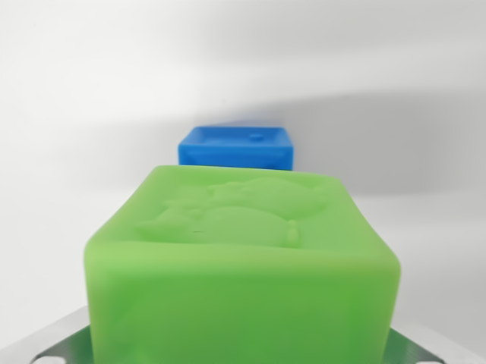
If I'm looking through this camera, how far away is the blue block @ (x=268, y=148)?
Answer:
approx. 171 millimeters
